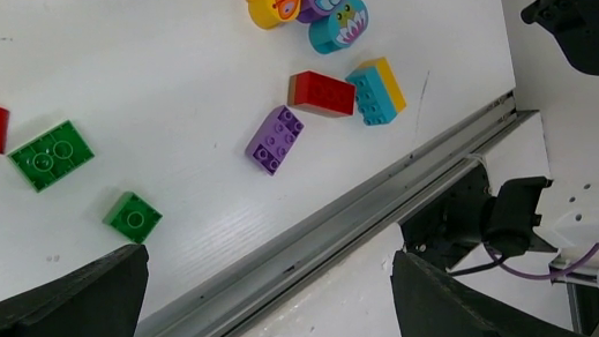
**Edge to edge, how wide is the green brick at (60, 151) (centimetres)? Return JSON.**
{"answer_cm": 3}

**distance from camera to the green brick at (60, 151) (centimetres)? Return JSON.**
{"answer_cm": 32}

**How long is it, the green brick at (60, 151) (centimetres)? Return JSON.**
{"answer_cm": 5}

